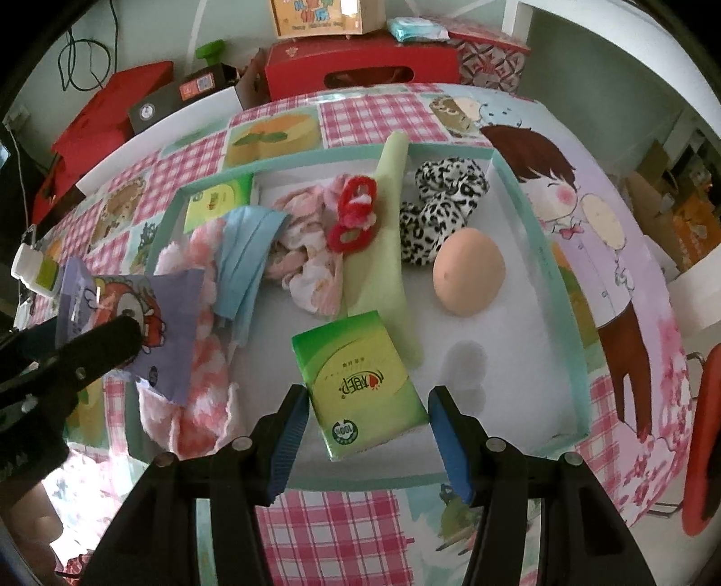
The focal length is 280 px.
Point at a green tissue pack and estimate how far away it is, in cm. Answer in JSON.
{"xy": [364, 397], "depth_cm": 11.3}
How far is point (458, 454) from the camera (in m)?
0.077
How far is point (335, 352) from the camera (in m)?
0.122
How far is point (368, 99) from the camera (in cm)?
26.1
